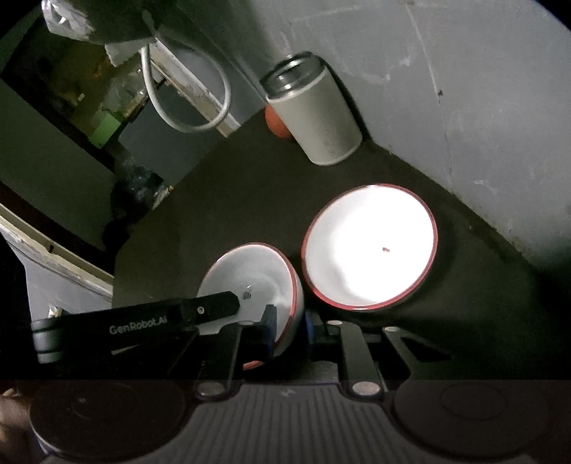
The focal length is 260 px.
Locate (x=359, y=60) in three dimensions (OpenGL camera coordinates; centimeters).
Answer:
(5.0, 13.7, -15.7)

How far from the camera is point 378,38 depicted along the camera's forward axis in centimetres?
11.9

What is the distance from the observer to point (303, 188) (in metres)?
0.27

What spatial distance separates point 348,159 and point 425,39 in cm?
16.6

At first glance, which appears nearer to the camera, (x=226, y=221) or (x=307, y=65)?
(x=307, y=65)

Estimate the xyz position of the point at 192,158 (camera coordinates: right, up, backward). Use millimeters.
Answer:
(-417, 367, -1029)

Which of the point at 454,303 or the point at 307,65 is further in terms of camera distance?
the point at 307,65

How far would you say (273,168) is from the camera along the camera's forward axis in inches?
12.36

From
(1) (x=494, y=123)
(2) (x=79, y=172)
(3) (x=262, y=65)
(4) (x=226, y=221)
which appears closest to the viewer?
(1) (x=494, y=123)

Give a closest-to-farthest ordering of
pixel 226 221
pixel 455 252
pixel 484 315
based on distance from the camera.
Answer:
pixel 484 315 → pixel 455 252 → pixel 226 221

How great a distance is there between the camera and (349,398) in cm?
5.1

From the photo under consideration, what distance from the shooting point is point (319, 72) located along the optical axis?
194 mm

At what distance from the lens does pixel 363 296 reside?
16.6 centimetres

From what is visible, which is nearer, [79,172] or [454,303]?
[454,303]

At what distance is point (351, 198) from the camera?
7.19 inches

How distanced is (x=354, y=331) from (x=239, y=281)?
0.11 meters

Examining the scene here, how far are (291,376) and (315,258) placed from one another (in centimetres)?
8.8

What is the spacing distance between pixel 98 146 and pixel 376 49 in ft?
6.51

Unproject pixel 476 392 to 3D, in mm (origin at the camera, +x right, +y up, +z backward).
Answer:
(45, -35, -44)

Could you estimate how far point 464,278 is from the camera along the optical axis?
14.5 cm

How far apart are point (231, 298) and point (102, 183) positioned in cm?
197.3

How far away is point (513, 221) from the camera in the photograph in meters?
0.13
